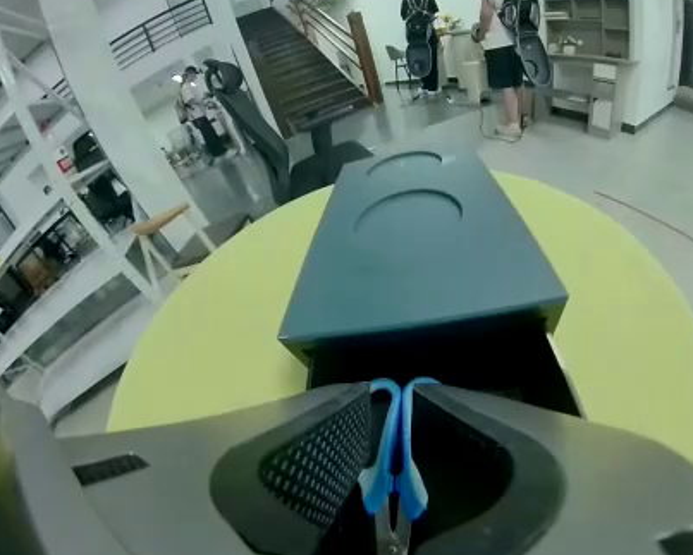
the container near (427,248) distance from viewpoint (cm)	14
the round yellow table near (633,327) or point (220,236) in front	round yellow table near (633,327)
point (595,299) depth (cm)	13
est. distance point (570,60) to the container near (427,248) (cm)	273
estimated depth of point (444,112) (cm)	190
farther target (point (202,304), point (532,126))	point (532,126)
depth separation point (356,203) to point (570,60) (cm)	101
point (202,304) distance from the round yellow table near (633,327) (cm)	43
